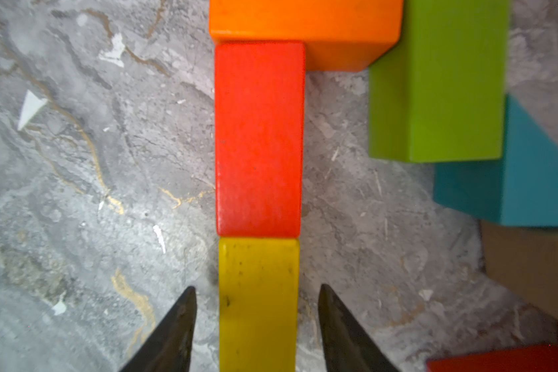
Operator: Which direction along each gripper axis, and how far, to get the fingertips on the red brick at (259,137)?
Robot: 0.1 centimeters left, then 6.4 centimeters up, then 0.8 centimeters forward
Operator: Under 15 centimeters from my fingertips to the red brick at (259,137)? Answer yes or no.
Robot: Yes
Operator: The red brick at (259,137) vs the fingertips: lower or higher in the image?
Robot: Higher
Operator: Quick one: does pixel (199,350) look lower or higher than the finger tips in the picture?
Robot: Lower
